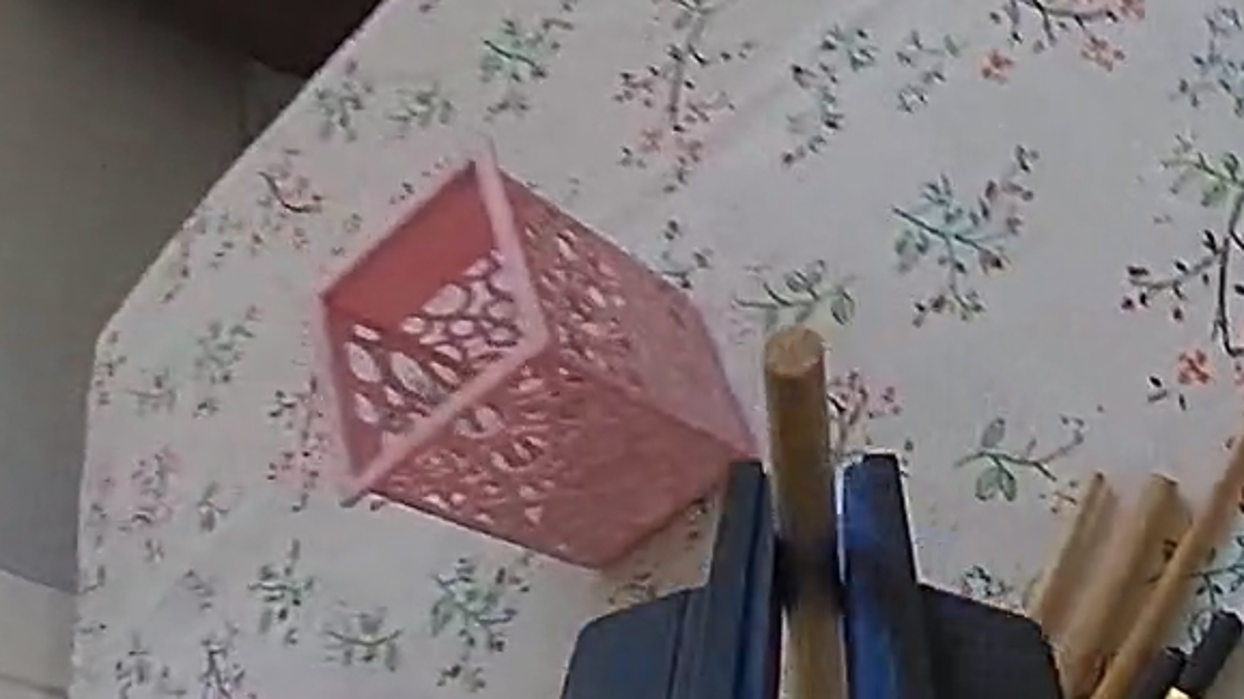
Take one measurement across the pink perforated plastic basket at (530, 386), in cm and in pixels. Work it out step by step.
Actual span ≈ 11.8 cm
Edges: (382, 233), (644, 536)
Span in the image = √((644 - 382)² + (536 - 233)²) = 401 px
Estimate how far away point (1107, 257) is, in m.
0.36
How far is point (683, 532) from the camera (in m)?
0.39
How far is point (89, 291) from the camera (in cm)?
87.9
